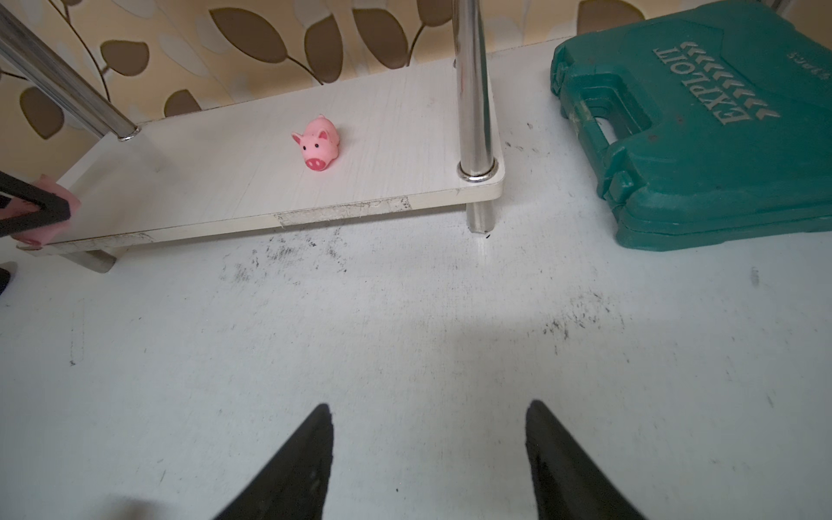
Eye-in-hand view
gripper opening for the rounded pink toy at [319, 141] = 3.6 cm
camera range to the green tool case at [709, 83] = 23.2 cm
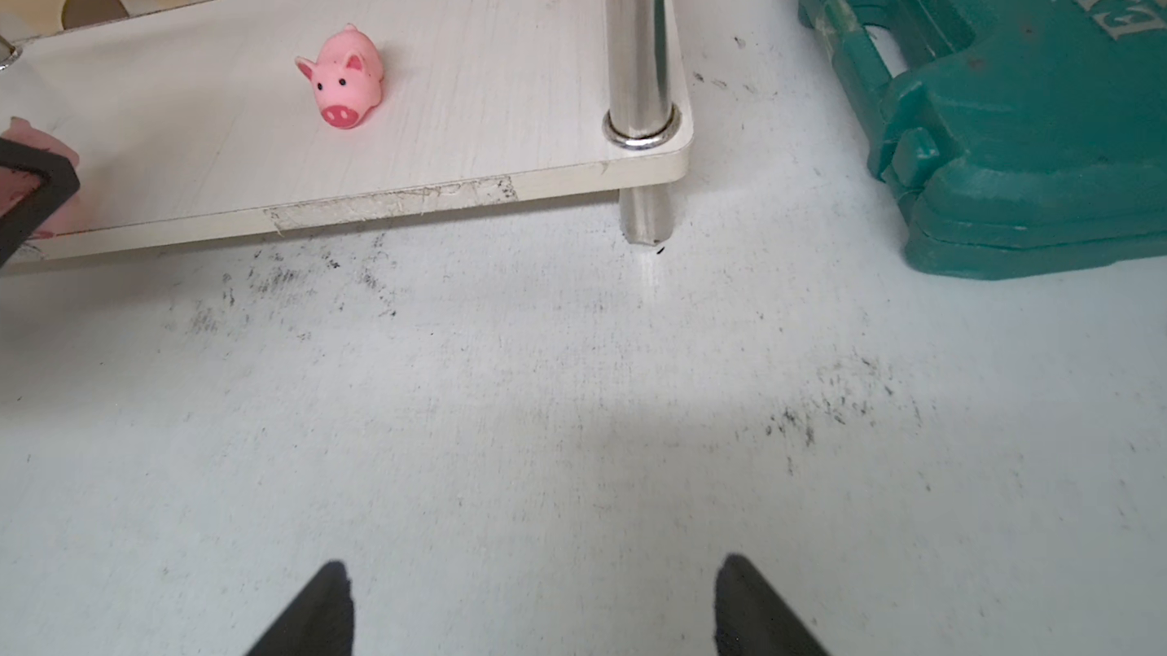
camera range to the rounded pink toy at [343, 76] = 26.3 cm
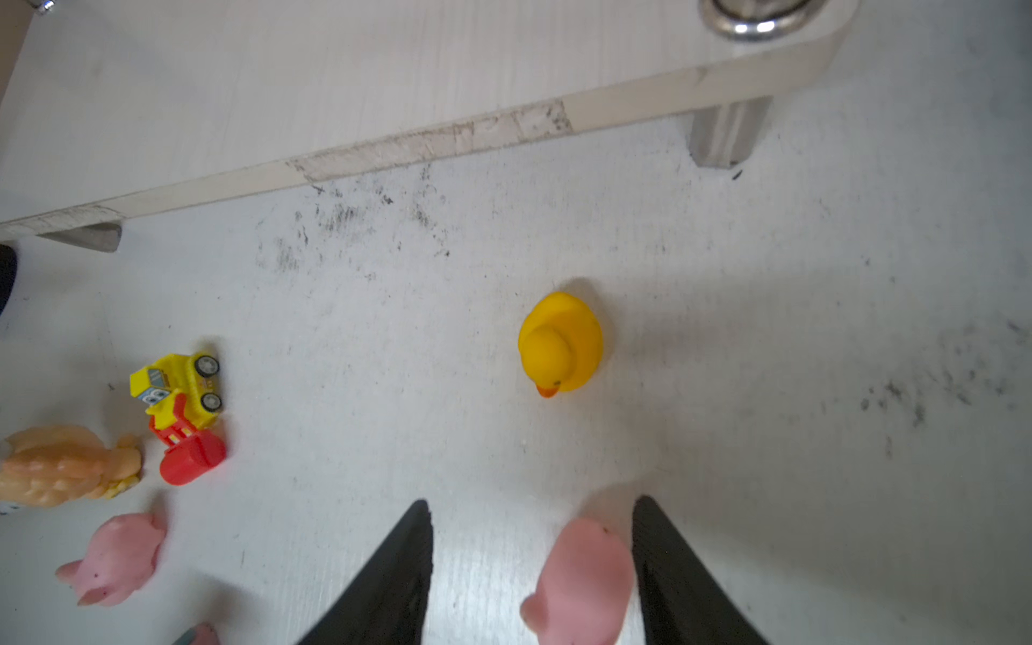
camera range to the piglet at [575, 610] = 12.0 cm
